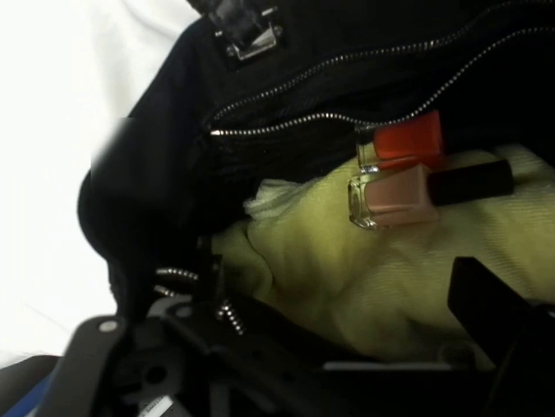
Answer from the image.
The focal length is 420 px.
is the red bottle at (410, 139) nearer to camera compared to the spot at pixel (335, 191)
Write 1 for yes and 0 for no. 1
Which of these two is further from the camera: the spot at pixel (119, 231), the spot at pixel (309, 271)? The spot at pixel (309, 271).
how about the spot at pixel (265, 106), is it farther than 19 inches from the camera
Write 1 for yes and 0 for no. 0
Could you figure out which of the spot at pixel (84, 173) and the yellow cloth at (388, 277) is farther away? The spot at pixel (84, 173).
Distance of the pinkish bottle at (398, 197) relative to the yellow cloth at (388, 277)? 1.7 inches.
